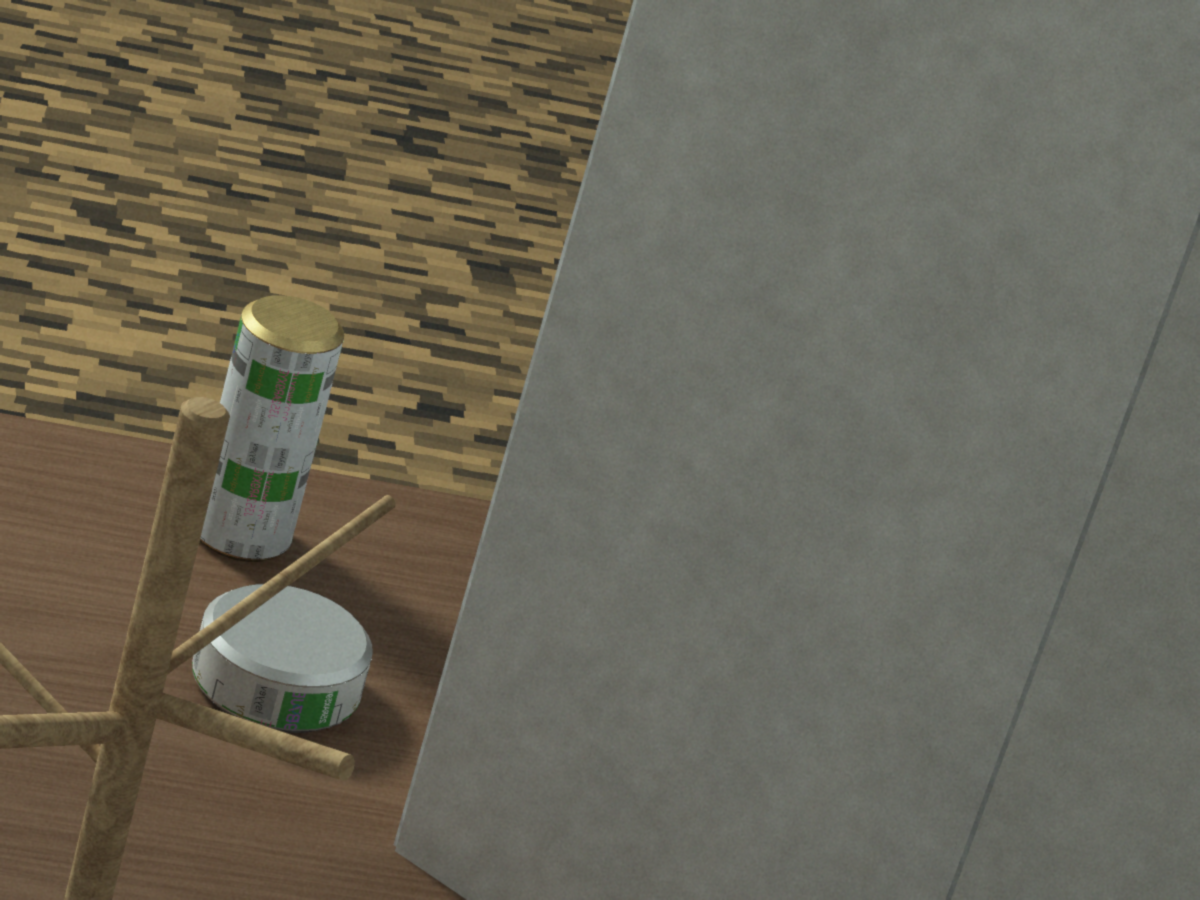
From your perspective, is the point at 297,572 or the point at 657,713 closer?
the point at 297,572

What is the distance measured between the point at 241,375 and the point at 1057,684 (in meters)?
0.552

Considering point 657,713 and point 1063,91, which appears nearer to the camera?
point 1063,91

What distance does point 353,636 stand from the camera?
1991 millimetres

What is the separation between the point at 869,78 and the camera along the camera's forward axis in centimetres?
163.4

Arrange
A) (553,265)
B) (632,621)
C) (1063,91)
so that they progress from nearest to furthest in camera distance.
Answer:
(1063,91) < (632,621) < (553,265)

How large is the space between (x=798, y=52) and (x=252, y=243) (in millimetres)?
2605

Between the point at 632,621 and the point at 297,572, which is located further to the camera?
the point at 632,621

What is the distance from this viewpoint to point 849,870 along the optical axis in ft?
5.743

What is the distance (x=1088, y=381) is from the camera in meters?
1.612

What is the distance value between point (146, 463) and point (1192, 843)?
703mm

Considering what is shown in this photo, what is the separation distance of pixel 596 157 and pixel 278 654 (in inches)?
14.14

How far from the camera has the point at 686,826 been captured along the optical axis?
5.898ft

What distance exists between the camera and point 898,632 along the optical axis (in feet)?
5.579

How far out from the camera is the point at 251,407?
204.3 cm

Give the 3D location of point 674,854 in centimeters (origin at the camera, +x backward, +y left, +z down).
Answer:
(-180.6, -3.3, 18.1)

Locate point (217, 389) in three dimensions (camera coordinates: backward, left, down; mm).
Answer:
(-3938, 373, -59)

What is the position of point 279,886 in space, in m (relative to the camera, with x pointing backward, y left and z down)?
(-1.860, 0.147, 0.201)

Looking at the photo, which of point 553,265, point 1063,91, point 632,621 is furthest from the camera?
point 553,265

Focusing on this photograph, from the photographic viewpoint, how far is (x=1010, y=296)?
1.623 m

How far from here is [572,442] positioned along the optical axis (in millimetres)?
1776

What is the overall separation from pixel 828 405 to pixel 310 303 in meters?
0.448

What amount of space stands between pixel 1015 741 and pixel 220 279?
2542mm
